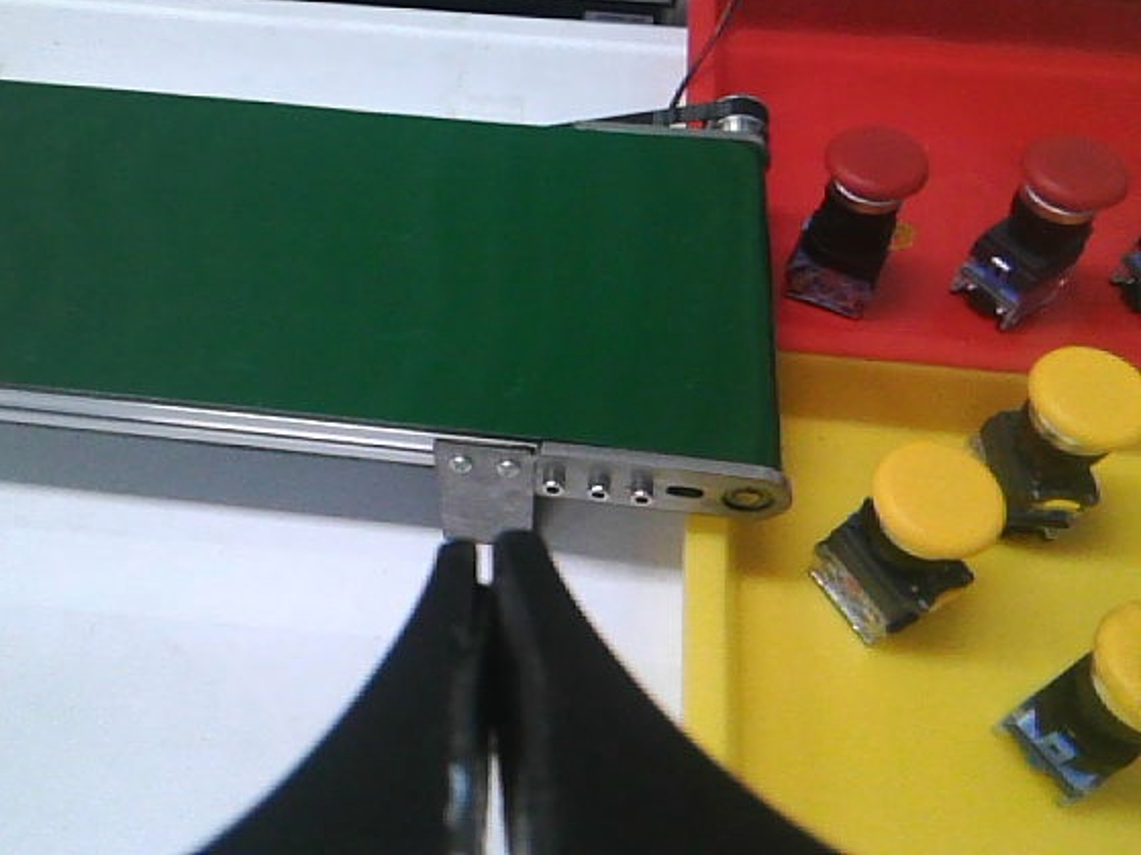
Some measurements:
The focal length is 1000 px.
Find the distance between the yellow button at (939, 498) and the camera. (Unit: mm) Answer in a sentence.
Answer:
The distance from the camera to the yellow button at (939, 498) is 295 millimeters.
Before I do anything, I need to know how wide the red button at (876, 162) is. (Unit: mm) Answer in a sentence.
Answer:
For the red button at (876, 162), the width is 36 millimeters.
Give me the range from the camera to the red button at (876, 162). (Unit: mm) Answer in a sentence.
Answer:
Relative to the camera, the red button at (876, 162) sits at a depth of 378 millimeters.
